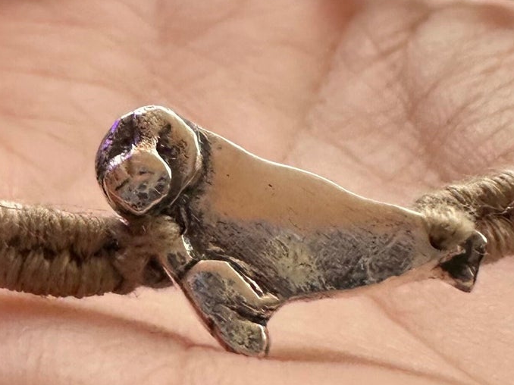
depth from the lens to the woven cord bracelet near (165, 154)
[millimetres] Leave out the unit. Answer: 94
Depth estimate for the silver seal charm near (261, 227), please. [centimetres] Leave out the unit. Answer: 9.4
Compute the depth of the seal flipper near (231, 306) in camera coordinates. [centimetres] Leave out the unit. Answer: 9.3
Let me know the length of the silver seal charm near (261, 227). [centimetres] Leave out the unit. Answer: 2.3
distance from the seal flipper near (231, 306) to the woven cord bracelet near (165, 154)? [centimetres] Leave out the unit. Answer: 0.9
